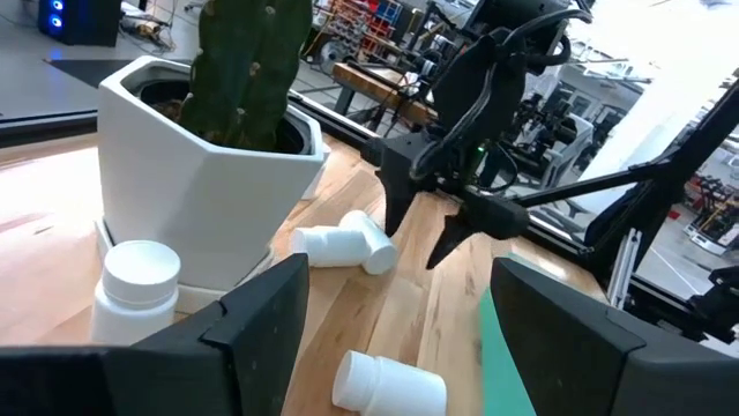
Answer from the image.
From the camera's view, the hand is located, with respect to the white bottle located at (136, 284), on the right.
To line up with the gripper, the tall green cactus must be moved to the right in this image.
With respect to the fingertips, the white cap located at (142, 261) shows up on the left side of the frame.
